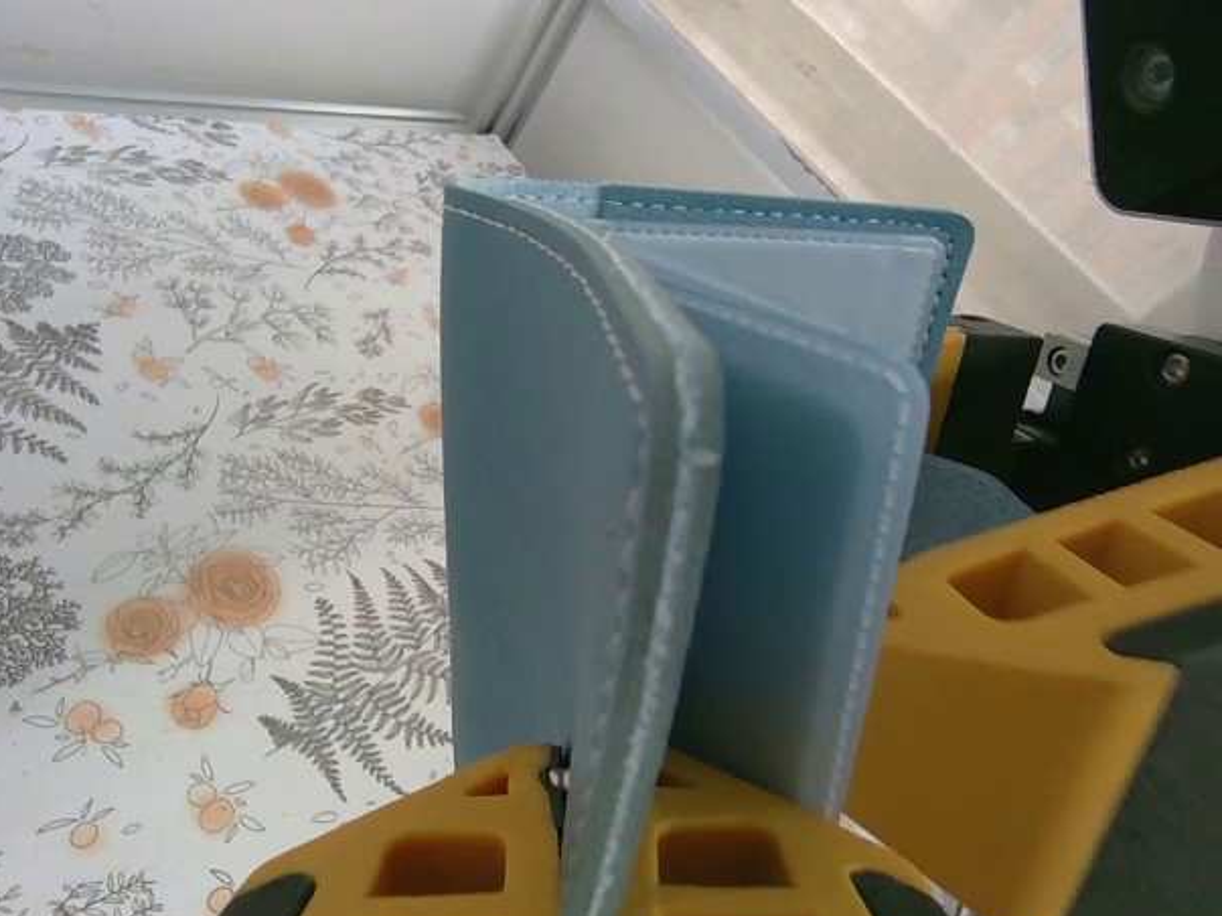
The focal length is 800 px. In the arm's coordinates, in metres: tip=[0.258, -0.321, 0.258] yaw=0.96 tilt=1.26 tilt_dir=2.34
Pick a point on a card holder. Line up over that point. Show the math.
Card holder: pixel (688, 396)
Spot straight below the gripper: (581, 783)
Error right in the image ≈ -0.023 m, ignoring height (the point only appears right of the landing spot because of the viewpoint)
Error up in the image ≈ 0.000 m
Image right, in the arm's axes = (cos(yaw), sin(yaw)) = (cos(0.96), sin(0.96)) = (0.574, 0.819)
Image up, in the arm's axes = (-sin(yaw), cos(yaw)) = (-0.819, 0.574)
Move = error right × image right + error up × image up = -0.023 × (0.574, 0.819) + 0.000 × (-0.819, 0.574) = (-0.013, -0.019) m
New position = tip + move = (0.258, -0.321) + (-0.013, -0.019) = (0.245, -0.340) m
Length of the move = √((-0.013)² + (-0.019)²) = 0.023 m
Lined up before moving (within 0.02 m)? 0.023 ≥ 0.02, so no
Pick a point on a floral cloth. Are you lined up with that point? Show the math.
Floral cloth: pixel (189, 608)
Spot straight below the gripper: (581, 783)
Error right in the image ≈ -0.049 m
Error up in the image ≈ 0.159 m
Image right, in the arm's axes = (cos(yaw), sin(yaw)) = (cos(0.96), sin(0.96)) = (0.574, 0.819)
Image up, in the arm's axes = (-sin(yaw), cos(yaw)) = (-0.819, 0.574)
Move = error right × image right + error up × image up = -0.049 × (0.574, 0.819) + 0.159 × (-0.819, 0.574) = (-0.158, 0.051) m
New position = tip + move = (0.258, -0.321) + (-0.158, 0.051) = (0.100, -0.270) m
Length of the move = √((-0.158)² + 0.051²) = 0.166 m
Lined up (within 0.02 m)? 0.166 ≥ 0.02, so no
